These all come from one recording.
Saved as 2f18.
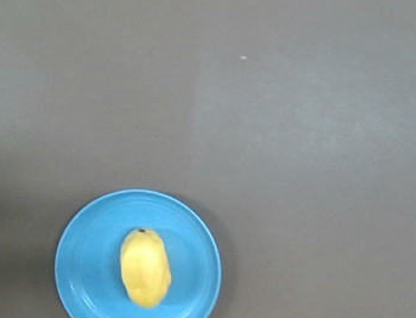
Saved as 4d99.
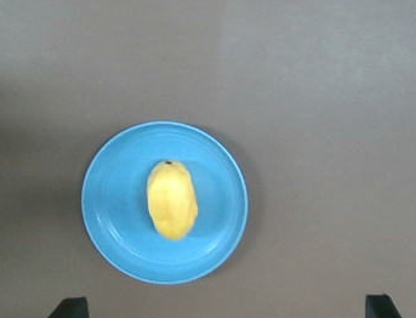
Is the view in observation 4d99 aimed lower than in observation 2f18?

Yes.

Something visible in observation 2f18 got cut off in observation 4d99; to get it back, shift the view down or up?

Up.

